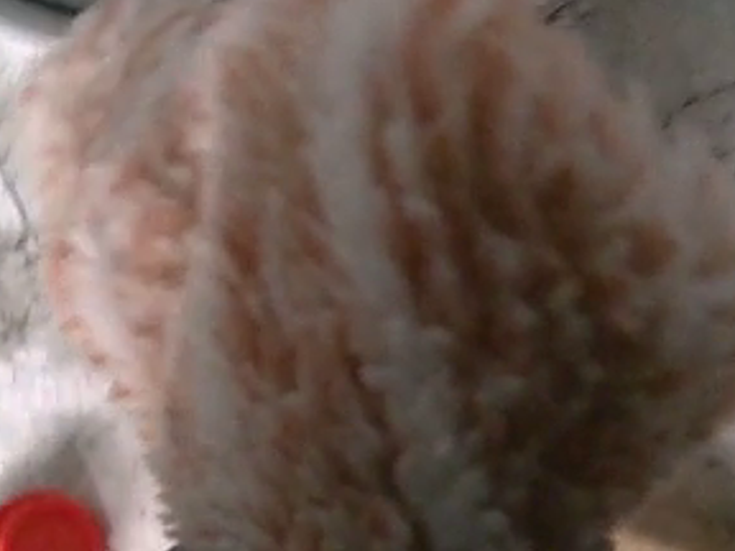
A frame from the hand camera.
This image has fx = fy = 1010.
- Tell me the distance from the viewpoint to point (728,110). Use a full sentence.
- As far as I can tell, point (728,110) is 19.9cm from the camera.
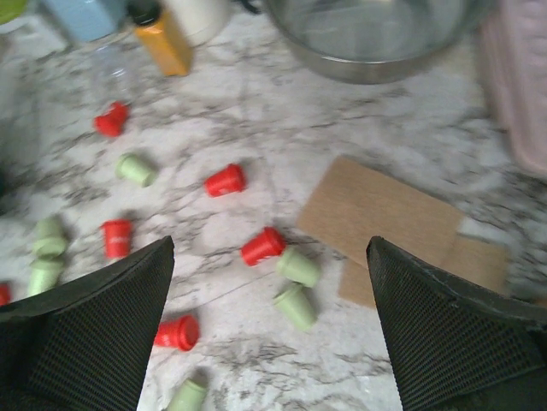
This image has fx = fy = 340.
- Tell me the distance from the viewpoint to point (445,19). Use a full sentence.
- As far as I can tell, point (445,19) is 41.1cm from the camera.
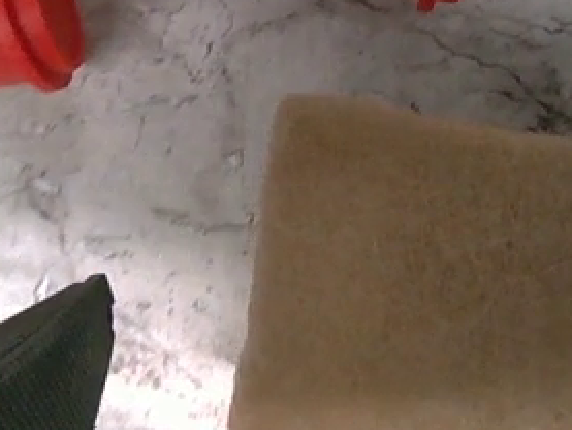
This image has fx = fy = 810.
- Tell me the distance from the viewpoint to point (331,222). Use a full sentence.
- As far as I can tell, point (331,222) is 17.0cm from the camera.
